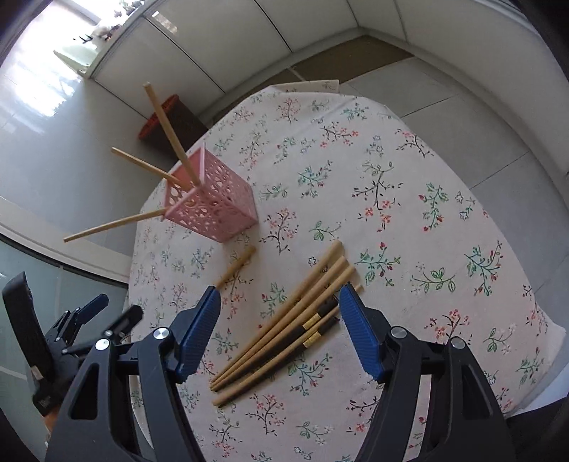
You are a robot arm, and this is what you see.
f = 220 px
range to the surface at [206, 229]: 10.5in
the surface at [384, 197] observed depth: 8.3in
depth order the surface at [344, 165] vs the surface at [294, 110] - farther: the surface at [294, 110]
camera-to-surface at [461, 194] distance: 6.5in
